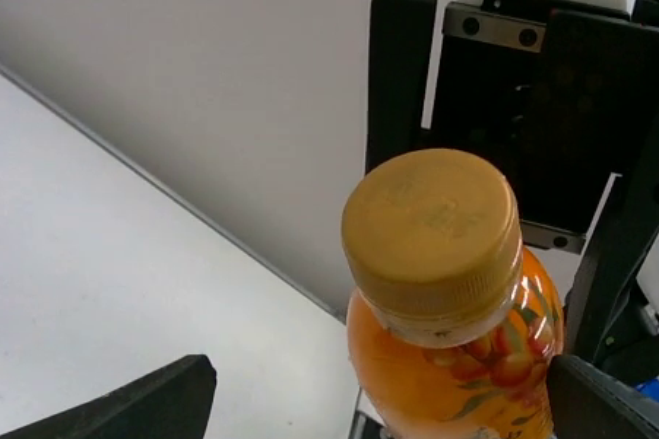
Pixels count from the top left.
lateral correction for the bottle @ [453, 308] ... right
